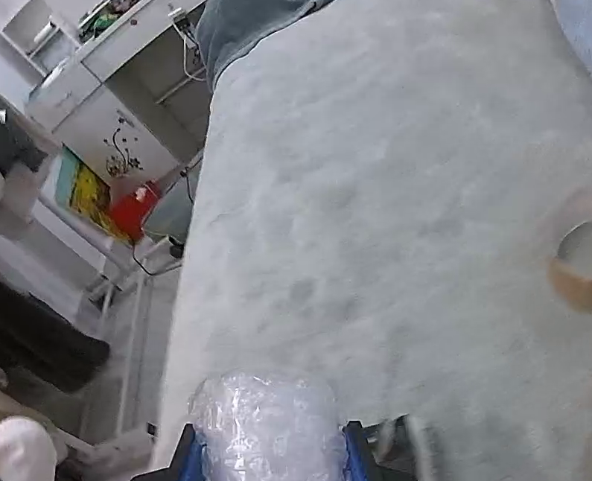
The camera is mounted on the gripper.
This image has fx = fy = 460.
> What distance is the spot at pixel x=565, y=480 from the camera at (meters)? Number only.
0.133
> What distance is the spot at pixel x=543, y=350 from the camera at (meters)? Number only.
0.177
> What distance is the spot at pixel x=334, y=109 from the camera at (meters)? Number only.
0.447
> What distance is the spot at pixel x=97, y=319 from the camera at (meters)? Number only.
1.397
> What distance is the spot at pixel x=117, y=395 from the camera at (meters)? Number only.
1.072
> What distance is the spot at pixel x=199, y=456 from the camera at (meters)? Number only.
0.095
